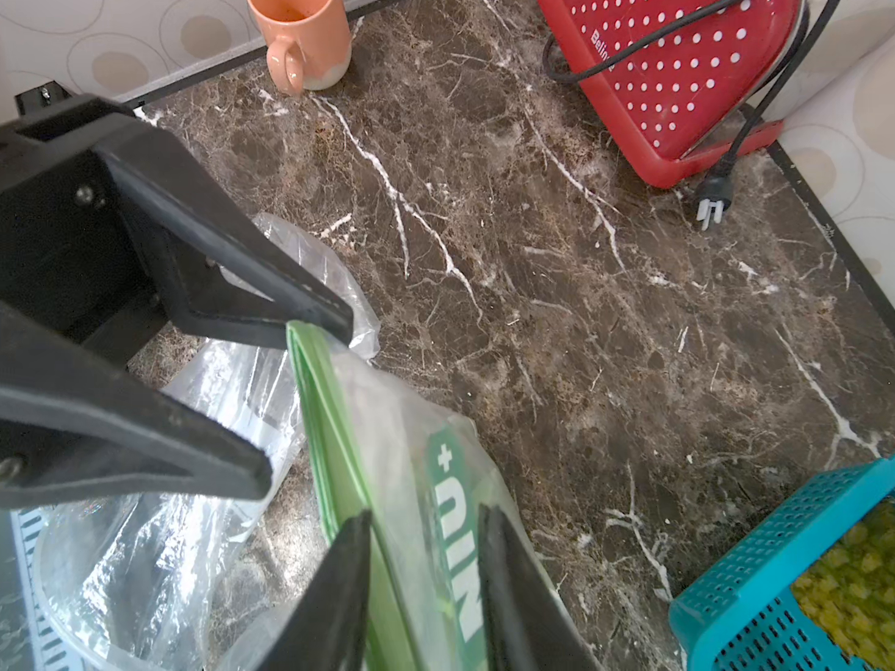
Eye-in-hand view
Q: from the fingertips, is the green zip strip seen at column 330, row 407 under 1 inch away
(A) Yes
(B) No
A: (B) No
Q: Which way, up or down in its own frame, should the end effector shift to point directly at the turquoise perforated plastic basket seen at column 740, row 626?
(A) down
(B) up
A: (A) down
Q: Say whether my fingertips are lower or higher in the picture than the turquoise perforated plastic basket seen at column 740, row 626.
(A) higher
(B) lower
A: (A) higher
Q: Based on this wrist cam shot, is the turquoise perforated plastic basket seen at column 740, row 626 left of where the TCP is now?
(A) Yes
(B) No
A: (B) No
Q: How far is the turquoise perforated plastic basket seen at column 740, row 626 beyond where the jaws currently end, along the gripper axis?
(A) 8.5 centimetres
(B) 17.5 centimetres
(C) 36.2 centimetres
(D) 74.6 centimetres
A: (A) 8.5 centimetres
